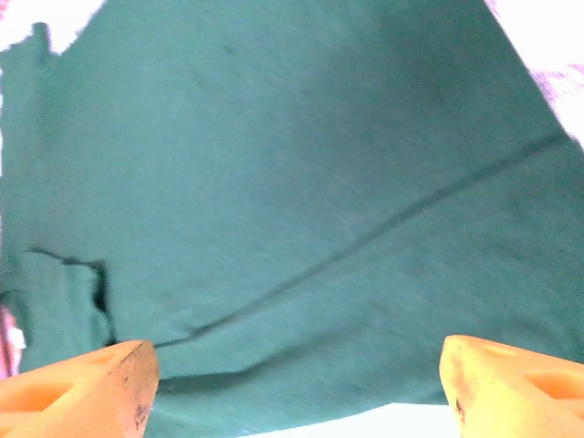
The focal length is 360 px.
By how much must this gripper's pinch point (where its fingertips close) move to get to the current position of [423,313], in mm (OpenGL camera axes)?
(62, -11, -80)

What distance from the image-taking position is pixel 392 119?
180 millimetres

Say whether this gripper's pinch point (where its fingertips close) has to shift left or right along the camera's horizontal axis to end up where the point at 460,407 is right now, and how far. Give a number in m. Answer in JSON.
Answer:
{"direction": "right", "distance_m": 0.039}

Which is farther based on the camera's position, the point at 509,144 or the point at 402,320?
the point at 402,320

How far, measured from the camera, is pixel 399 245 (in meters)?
0.180

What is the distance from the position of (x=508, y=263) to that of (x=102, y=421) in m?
0.156

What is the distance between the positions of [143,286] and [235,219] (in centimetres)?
12.9

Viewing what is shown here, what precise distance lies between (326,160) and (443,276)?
8.7 cm

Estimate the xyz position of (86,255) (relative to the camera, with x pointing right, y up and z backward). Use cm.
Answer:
(-22.2, -4.0, -37.6)

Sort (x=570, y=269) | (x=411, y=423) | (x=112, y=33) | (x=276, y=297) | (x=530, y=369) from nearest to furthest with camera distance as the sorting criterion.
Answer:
(x=530, y=369)
(x=570, y=269)
(x=411, y=423)
(x=276, y=297)
(x=112, y=33)

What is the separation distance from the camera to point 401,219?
0.586ft

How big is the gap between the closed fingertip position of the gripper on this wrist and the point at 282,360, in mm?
142

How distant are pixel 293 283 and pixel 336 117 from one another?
0.101m

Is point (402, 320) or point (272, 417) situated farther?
point (272, 417)

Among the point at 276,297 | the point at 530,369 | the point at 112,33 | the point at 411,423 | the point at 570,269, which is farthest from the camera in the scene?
the point at 112,33

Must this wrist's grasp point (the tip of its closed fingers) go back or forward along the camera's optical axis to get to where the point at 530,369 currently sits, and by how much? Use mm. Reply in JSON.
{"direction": "back", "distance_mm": 23}

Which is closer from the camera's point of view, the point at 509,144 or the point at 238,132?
the point at 509,144

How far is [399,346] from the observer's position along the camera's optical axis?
181mm

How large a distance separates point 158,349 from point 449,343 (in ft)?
0.876

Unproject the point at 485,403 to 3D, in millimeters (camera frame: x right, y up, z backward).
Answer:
(40, -39, -74)

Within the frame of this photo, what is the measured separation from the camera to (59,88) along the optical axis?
15.89 inches

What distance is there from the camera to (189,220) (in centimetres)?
27.4

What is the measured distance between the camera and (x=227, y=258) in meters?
0.250

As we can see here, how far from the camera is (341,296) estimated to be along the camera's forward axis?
7.85 inches

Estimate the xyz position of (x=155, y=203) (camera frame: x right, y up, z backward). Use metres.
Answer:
(-0.117, 0.013, -0.300)

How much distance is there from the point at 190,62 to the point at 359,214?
18.2 centimetres

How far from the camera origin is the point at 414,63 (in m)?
0.173
